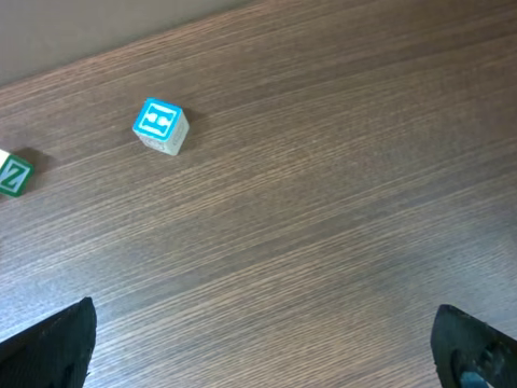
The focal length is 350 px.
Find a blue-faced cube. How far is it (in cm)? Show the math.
Position in the image: (161, 127)
Opposite edges: (139, 115), (185, 137)
Size in the image = sqrt((185 - 139)^2 + (137 - 115)^2) = 51 px
True size: about 4.0 cm
Depth = focal length * true size / size in the image = 350 * 4.0 / 51 = 27.5 cm
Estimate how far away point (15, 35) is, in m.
0.281
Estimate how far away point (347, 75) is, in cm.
31.7
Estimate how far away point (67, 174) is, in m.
0.294
